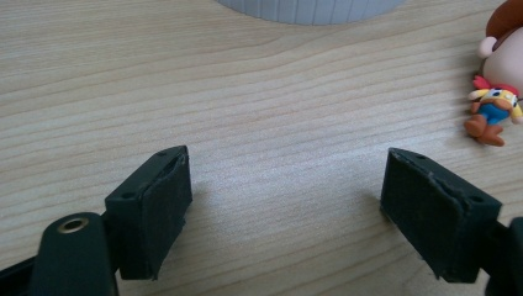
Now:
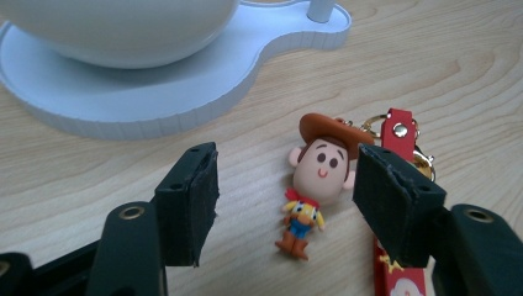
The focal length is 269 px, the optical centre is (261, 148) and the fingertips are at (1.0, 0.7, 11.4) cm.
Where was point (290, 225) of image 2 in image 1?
[480, 111]
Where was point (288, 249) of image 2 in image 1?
[479, 131]
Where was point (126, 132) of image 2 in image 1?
[298, 16]
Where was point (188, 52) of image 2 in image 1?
out of view
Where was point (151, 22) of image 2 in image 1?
out of view
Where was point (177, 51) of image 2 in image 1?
out of view
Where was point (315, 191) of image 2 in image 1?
[516, 77]
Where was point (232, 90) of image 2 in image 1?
out of view
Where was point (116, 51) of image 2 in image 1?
out of view
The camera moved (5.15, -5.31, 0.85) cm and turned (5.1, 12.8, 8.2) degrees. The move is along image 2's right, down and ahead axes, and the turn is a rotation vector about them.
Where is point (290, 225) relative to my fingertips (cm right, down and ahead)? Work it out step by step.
Same point in image 1: (480, 111)
Lens distortion: small
With the camera's turn undone = (480, 111) rotated by (-5.1, -12.8, -8.2) degrees = (388, 116)
Disparity in y = 116 - 225 = -109 px
Pixels from centre = 116 - 148 = -32 px
Depth = (focal length * move down - pixels from centre * move ahead) / disparity = (269 * (-5.31) - (-32) * 0.85) / (-109) = (-1428.39 - (-27.2)) / (-109) = -1401.19 / (-109) = 12.9 cm
Right of the camera = (x - centre x) * depth / focal length = (290 - 261) * 12.9 / 269 = 1.4 cm
Down from the camera = (y - centre y) * depth / focal length = (225 - 148) * 12.9 / 269 = 3.7 cm
From the fingertips = (right, down, depth) - fingertips = (1.4, 3.7, 12.9) - (1.0, 0.7, 11.4) = (0.4, 3.0, 1.5) cm
If I closed now, would that point be between the fingertips? no
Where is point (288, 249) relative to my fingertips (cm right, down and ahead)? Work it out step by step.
Same point in image 1: (479, 131)
Lens distortion: small
With the camera's turn undone = (479, 131) rotated by (-5.1, -12.8, -8.2) degrees = (391, 133)
Disparity in y = 133 - 249 = -116 px
Pixels from centre = 133 - 148 = -15 px
Depth = (focal length * move down - pixels from centre * move ahead) / disparity = (269 * (-5.31) - (-15) * 0.85) / (-116) = (-1428.39 - (-12.75)) / (-116) = -1415.64 / (-116) = 12.2 cm
Right of the camera = (x - centre x) * depth / focal length = (288 - 261) * 12.2 / 269 = 1.2 cm
Down from the camera = (y - centre y) * depth / focal length = (249 - 148) * 12.2 / 269 = 4.6 cm
From the fingertips = (right, down, depth) - fingertips = (1.2, 4.6, 12.2) - (1.0, 0.7, 11.4) = (0.2, 3.9, 0.8) cm
If I closed now, would that point be between the fingertips? no
